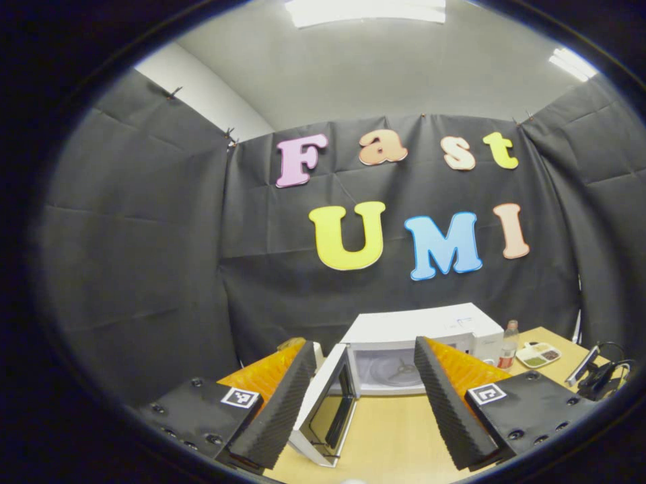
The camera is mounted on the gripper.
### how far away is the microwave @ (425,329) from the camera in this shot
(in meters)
The camera is separated from the microwave @ (425,329) by 0.498m.

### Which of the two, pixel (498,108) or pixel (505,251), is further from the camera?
Of the pair pixel (498,108) and pixel (505,251), the one farther out is pixel (498,108).

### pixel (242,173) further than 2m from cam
no

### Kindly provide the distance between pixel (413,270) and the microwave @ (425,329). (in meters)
Measured in 3D, the distance from pixel (413,270) to the microwave @ (425,329) is 0.427m.

